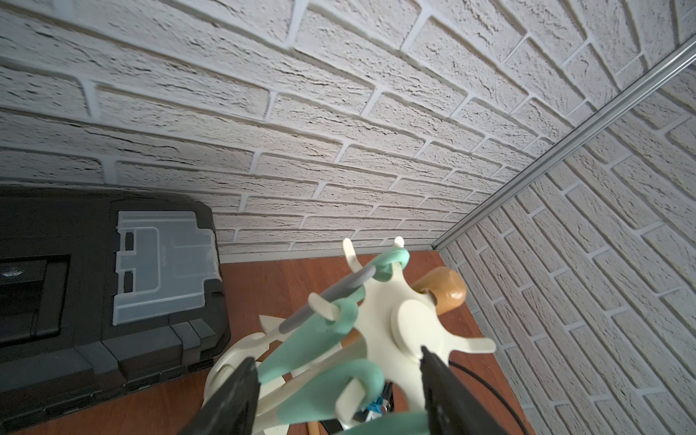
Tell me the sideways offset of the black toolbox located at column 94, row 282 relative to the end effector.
25.3 cm left to line up with the black toolbox.

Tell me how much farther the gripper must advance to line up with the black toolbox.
About 13.5 cm along the axis.

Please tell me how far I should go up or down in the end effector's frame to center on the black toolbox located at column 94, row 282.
The up/down move of the end effector in its own frame that lines it up with the black toolbox located at column 94, row 282 is 7.3 cm down.

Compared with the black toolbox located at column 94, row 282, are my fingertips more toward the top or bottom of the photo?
The fingertips are closer to the bottom edge than the black toolbox located at column 94, row 282.

